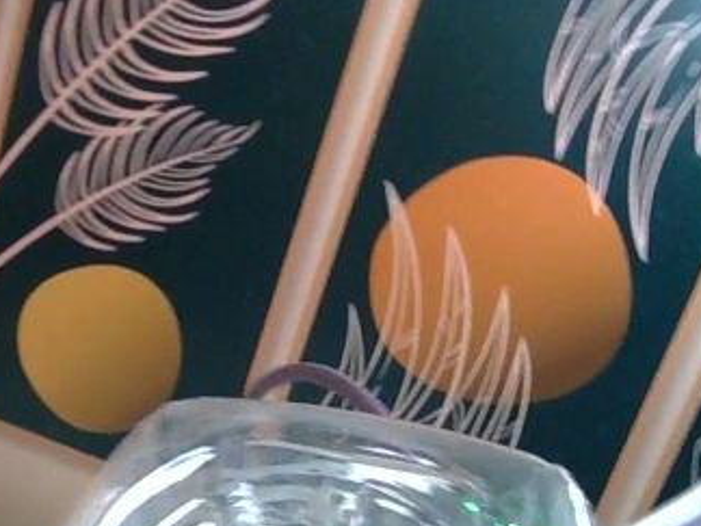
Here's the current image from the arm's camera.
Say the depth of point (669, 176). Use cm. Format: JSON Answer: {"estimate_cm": 77.0}
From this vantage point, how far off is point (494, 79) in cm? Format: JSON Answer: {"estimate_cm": 77.0}
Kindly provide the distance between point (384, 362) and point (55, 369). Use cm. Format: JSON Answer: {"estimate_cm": 33.8}
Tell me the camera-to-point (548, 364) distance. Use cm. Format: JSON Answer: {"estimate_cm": 80.4}
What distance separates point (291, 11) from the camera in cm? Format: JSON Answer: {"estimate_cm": 77.7}
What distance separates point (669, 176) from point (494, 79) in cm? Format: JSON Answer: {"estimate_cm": 17.0}
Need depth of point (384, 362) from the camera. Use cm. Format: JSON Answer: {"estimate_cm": 81.9}
